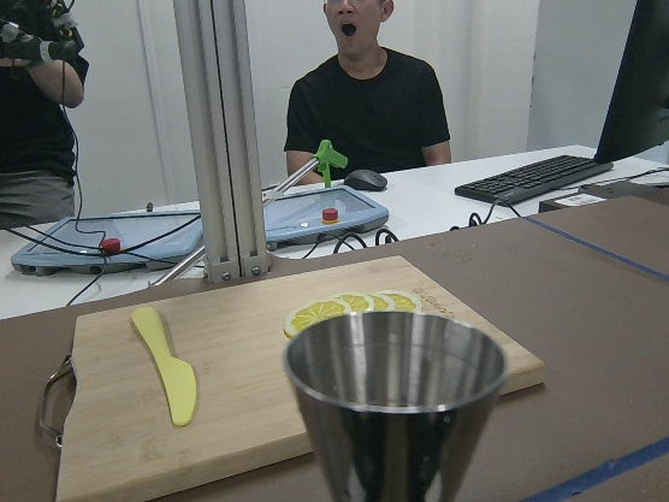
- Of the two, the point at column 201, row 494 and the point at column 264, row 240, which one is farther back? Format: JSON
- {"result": "point at column 264, row 240"}
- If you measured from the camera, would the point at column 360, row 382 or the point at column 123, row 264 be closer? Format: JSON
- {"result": "point at column 360, row 382"}
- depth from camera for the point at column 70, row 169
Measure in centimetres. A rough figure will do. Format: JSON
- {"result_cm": 148}
